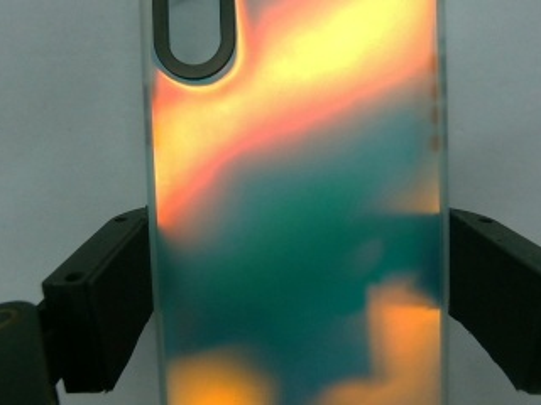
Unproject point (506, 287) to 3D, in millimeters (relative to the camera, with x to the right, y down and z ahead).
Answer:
(47, 17, 74)

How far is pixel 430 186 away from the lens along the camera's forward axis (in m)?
0.08

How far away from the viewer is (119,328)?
75mm

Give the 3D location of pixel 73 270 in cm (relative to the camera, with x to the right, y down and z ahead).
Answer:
(-3.7, 1.3, 6.8)

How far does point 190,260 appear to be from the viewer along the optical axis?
76 millimetres

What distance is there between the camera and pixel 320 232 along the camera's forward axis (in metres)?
0.08

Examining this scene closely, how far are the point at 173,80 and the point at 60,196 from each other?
0.273 feet

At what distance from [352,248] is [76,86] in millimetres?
113

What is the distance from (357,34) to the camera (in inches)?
2.99

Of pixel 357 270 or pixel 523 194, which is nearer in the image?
pixel 357 270

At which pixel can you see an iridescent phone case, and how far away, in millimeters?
(298,210), 78 millimeters

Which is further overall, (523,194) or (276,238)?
(523,194)

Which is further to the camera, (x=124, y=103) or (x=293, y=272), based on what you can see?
(x=124, y=103)

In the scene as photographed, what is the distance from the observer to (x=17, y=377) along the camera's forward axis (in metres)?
0.05

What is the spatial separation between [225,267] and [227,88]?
37 mm

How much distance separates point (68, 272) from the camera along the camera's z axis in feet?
0.22

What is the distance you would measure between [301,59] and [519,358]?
75 millimetres

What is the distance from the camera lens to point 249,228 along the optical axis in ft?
0.25
